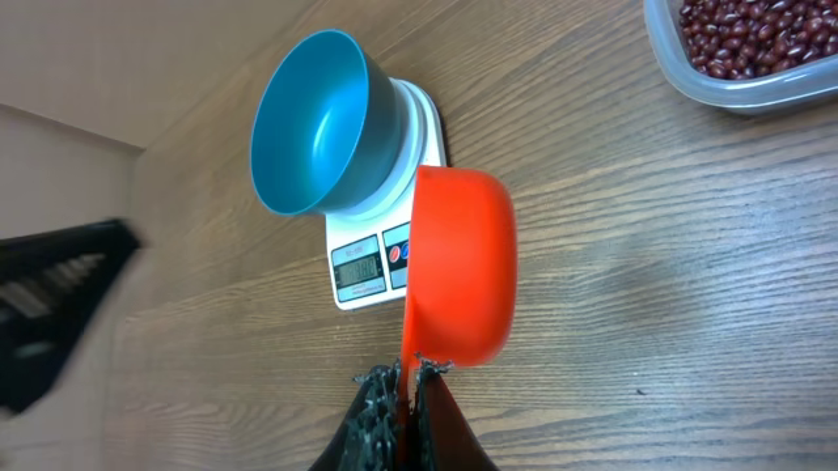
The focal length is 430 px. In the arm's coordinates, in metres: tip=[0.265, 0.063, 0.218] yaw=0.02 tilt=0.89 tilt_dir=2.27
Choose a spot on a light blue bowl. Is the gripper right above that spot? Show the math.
Light blue bowl: at (327, 126)
Where the gripper would land: (633, 350)
Gap right in the picture ~ -0.262 m
Gap up in the picture ~ 0.218 m
Picture right, in the arm's axes = (cos(yaw), sin(yaw)) = (cos(0.02), sin(0.02)) = (1.000, 0.020)
Picture up, in the arm's axes = (-sin(yaw), cos(yaw)) = (-0.020, 1.000)
Move = gap right * picture right + gap up * picture up = -0.262 * (1.000, 0.020) + 0.218 * (-0.020, 1.000) = (-0.266, 0.213) m
Target = tip + move = (0.265, 0.063) + (-0.266, 0.213) = (-0.001, 0.276) m
Length of the move = sqrt((-0.266)**2 + 0.213**2) = 0.341 m
Lined up (within 0.02 m)? 0.341 >= 0.02, so no
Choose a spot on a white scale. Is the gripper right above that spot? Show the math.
White scale: at (368, 228)
Where the gripper would land: (633, 350)
Gap right in the picture ~ -0.219 m
Gap up in the picture ~ 0.107 m
Picture right, in the arm's axes = (cos(yaw), sin(yaw)) = (cos(0.02), sin(0.02)) = (1.000, 0.020)
Picture up, in the arm's axes = (-sin(yaw), cos(yaw)) = (-0.020, 1.000)
Move = gap right * picture right + gap up * picture up = -0.219 * (1.000, 0.020) + 0.107 * (-0.020, 1.000) = (-0.221, 0.103) m
Target = tip + move = (0.265, 0.063) + (-0.221, 0.103) = (0.044, 0.166) m
Length of the move = sqrt((-0.221)**2 + 0.103**2) = 0.244 m
Lined up (within 0.02 m)? 0.244 >= 0.02, so no
